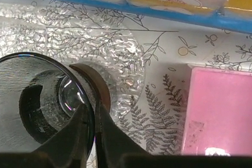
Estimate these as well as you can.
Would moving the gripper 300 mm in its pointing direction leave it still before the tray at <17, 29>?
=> Nope.
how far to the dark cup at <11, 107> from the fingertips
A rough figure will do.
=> 72 mm.
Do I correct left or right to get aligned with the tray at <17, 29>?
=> Left.
